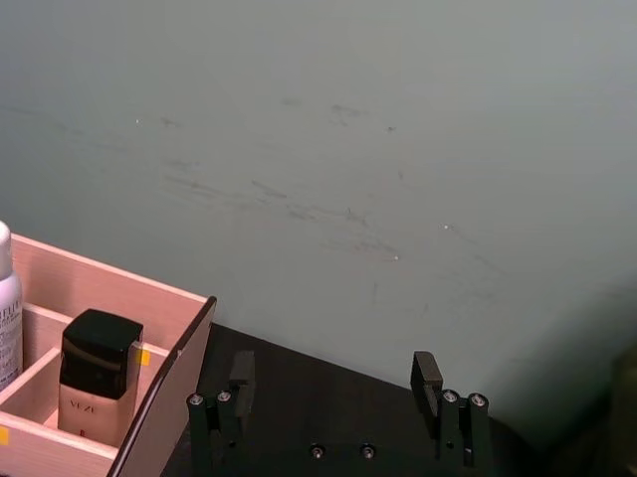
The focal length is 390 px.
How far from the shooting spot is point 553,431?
500mm

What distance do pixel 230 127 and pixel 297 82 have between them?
84mm

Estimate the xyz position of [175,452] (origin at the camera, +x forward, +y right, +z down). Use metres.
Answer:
(0.323, -0.117, 0.178)

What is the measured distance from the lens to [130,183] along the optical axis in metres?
0.45

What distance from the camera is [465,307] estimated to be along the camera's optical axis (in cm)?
45.0

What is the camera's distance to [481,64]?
35.6cm

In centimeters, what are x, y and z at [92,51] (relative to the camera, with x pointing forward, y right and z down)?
(40.0, -23.0, -19.4)

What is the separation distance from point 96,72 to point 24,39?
80 millimetres

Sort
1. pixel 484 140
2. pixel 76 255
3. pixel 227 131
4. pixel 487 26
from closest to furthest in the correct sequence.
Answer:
pixel 76 255 → pixel 487 26 → pixel 484 140 → pixel 227 131

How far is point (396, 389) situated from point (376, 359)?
42 millimetres

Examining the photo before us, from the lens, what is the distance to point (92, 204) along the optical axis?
468 mm

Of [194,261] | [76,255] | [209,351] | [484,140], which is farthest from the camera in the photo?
[194,261]

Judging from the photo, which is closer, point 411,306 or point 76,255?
point 76,255

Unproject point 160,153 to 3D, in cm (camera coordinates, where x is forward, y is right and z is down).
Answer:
(43.1, -17.1, -9.4)

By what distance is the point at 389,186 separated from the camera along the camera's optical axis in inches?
16.14

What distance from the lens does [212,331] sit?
1.552ft

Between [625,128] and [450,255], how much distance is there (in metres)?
0.20

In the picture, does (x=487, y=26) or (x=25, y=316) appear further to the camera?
(x=487, y=26)

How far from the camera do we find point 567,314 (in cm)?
43.7

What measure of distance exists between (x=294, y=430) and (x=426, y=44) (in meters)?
0.39

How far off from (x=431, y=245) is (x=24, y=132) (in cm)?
47.8

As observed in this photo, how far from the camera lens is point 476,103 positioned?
0.37 meters
